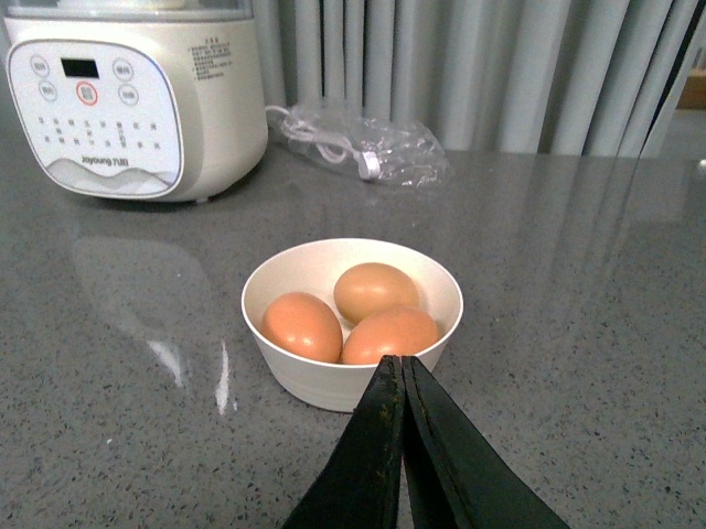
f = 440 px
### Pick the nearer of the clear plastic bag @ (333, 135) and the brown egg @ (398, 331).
The closer one is the brown egg.

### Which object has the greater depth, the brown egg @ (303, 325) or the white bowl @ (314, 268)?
It would be the white bowl.

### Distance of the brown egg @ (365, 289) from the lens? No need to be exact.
Approximately 26 cm.

